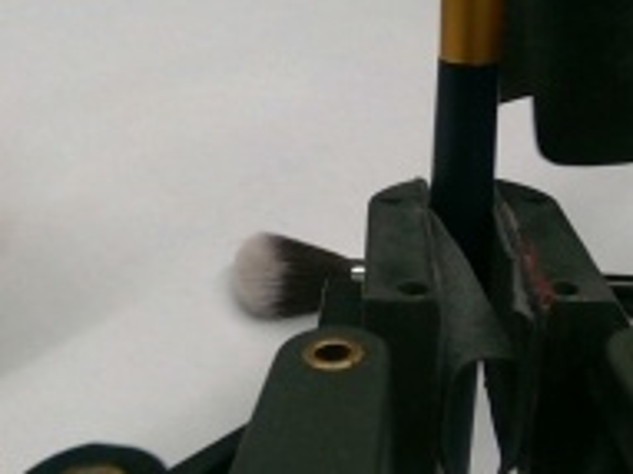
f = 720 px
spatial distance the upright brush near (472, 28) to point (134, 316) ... 157 mm.
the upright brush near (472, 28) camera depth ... 80 mm.
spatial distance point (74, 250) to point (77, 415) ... 67 mm.
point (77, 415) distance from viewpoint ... 184 mm.
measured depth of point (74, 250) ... 234 mm.
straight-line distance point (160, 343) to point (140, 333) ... 7 mm.
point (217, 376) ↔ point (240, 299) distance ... 31 mm.
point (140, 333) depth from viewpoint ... 208 mm.
